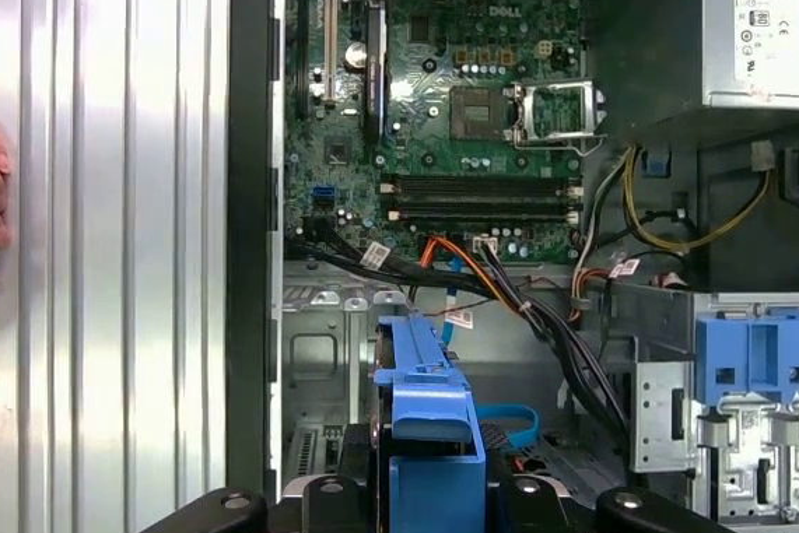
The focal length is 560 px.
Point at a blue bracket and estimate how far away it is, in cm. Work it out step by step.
Location: (777, 356)
Edges: (764, 318), (767, 397)
Span in pixels = √((767 - 764)² + (397 - 318)²) = 79 px
Real span ≈ 4.4 cm
Depth = focal length × real span / span in pixels = 560 × 4.4 / 79 = 31.2 cm
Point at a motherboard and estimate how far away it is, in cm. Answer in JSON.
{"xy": [407, 60], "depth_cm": 44.3}
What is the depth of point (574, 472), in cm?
39.3
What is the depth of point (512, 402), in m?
0.466
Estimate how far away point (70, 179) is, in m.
0.437
